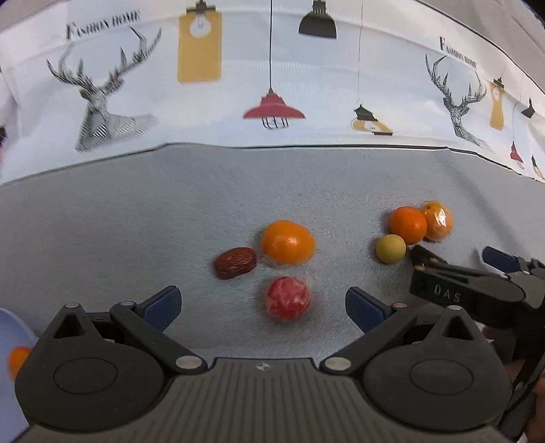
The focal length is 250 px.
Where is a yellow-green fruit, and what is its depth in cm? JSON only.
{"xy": [390, 248], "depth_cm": 19.8}
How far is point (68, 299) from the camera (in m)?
0.161
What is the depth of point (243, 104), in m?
0.312
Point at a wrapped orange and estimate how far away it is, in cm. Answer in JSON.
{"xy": [287, 242], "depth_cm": 18.3}
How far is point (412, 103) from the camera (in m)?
0.344
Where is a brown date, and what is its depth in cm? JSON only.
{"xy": [235, 262], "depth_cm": 18.7}
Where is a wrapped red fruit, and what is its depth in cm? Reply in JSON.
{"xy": [287, 299], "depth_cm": 16.3}
